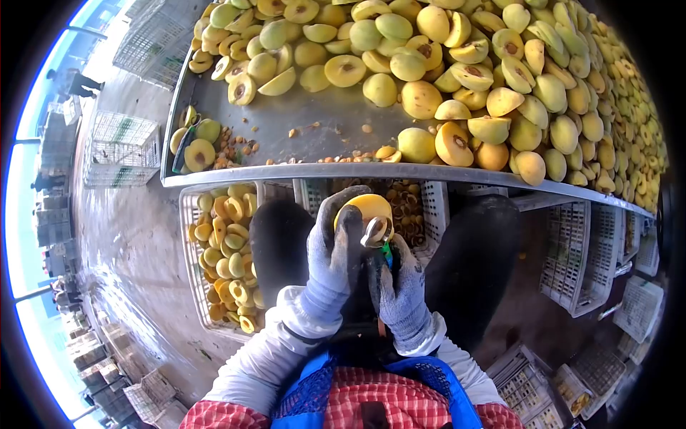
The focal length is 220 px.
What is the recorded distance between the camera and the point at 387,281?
217 mm

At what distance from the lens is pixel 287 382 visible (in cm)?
26.4

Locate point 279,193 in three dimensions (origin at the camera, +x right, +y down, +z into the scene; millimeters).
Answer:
(-192, -90, 662)

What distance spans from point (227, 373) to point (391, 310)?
250 millimetres

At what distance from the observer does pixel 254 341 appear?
26.4cm

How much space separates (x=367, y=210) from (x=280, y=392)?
1.009ft

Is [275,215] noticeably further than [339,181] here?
No

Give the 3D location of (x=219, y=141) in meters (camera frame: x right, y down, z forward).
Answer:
(-0.266, -0.177, 0.405)

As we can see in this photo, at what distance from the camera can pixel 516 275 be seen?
61.7cm

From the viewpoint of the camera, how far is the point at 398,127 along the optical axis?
343 millimetres

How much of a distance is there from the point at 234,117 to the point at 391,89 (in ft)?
1.09

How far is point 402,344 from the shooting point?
24.3cm

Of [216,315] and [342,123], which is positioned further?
[216,315]

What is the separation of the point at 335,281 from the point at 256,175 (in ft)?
0.74

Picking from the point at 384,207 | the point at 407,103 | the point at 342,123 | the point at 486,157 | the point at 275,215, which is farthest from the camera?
the point at 275,215

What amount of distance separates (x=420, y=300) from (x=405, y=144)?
0.757 feet

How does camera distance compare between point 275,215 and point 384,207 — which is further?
point 275,215

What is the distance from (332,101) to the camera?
1.184ft

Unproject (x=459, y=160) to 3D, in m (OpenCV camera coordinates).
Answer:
(0.178, -0.094, 0.287)

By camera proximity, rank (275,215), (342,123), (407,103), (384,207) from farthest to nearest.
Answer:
1. (275,215)
2. (342,123)
3. (407,103)
4. (384,207)

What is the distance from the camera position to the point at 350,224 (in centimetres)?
20.6

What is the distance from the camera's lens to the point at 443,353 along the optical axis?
0.24 metres

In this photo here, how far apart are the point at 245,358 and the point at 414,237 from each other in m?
0.61
